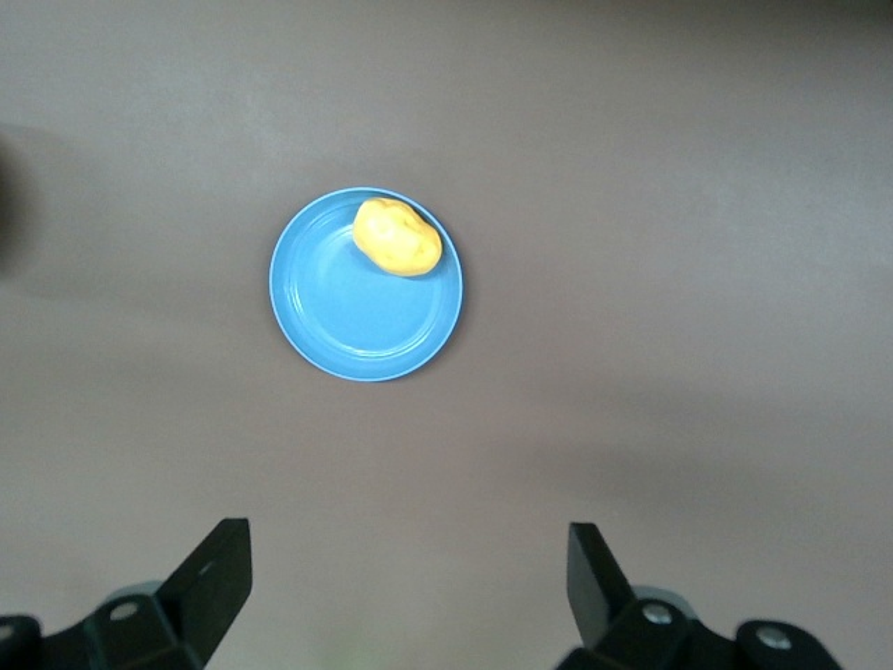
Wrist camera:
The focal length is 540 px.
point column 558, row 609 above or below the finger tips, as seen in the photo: below
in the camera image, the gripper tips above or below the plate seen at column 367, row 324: below
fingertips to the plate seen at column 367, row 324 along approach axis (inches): 16.4
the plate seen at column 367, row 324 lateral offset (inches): left 2.9
